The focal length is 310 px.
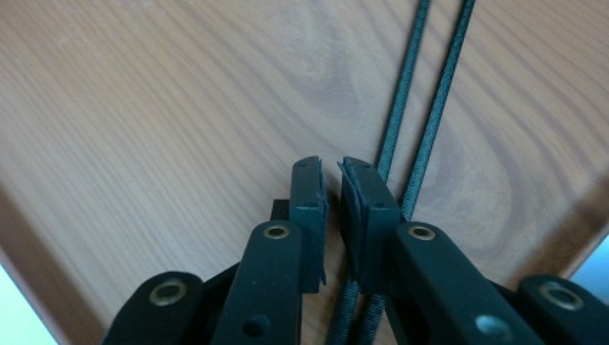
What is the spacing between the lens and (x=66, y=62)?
12.1cm

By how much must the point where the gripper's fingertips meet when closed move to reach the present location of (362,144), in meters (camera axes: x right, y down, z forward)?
(0.013, -0.017, 0.006)

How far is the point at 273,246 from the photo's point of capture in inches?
2.61

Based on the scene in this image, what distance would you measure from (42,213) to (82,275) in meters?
0.03

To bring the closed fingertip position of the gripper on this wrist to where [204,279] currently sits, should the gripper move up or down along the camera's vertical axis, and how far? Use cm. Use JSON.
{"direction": "down", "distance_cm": 3.1}

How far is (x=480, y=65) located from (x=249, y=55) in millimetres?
93

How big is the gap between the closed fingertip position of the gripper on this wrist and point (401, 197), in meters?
0.03

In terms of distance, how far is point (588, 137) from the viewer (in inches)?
4.78

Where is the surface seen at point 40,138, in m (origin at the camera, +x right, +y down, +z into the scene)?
(-0.098, -0.012, 0.115)

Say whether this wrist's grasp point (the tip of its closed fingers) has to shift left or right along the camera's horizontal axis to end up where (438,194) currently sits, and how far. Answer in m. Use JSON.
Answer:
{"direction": "right", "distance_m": 0.041}

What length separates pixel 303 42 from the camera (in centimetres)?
12.5

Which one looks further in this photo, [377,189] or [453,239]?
[453,239]

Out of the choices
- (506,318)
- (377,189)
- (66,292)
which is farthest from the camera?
(66,292)

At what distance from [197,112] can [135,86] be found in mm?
27

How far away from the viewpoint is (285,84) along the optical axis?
0.398ft

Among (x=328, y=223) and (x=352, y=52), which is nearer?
(x=328, y=223)

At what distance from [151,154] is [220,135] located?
2.6cm

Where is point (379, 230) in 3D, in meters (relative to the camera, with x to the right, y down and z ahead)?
(0.018, 0.014, 0.075)

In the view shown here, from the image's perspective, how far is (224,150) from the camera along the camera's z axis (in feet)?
0.38

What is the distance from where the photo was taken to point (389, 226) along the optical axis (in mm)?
75

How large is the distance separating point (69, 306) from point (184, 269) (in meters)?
0.04

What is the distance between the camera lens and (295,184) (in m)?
0.08

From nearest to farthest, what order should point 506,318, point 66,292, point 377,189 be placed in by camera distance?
1. point 506,318
2. point 377,189
3. point 66,292

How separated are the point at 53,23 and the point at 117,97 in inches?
1.63

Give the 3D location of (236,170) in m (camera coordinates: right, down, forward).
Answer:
(-0.025, -0.001, 0.115)

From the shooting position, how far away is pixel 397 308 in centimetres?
7.1

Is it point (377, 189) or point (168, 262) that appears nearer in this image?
point (377, 189)
